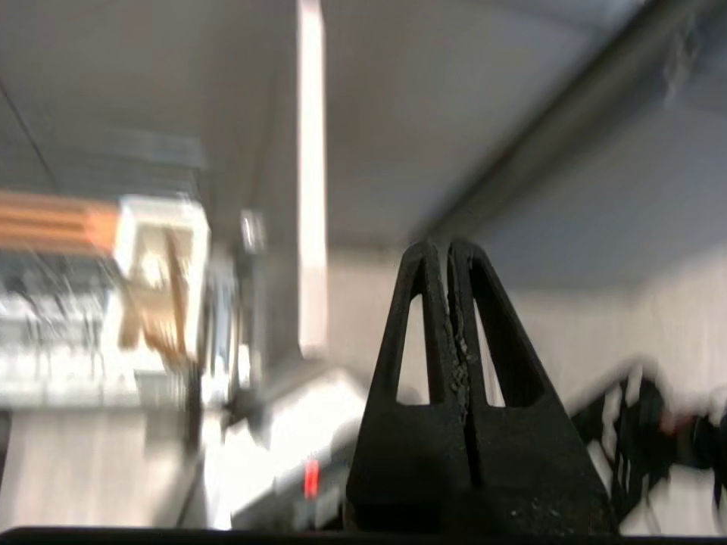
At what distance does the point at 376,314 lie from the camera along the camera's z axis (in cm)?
112.2

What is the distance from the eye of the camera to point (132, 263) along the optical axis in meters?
0.556

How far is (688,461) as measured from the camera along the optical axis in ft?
1.535

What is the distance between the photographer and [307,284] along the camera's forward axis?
0.353 m

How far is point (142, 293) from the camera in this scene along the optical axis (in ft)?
1.808

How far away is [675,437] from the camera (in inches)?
18.97

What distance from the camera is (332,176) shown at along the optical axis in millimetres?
791

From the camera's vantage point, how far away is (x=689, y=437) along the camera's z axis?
18.48 inches

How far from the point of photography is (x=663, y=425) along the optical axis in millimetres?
498

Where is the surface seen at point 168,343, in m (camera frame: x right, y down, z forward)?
(-0.216, 0.079, 0.552)
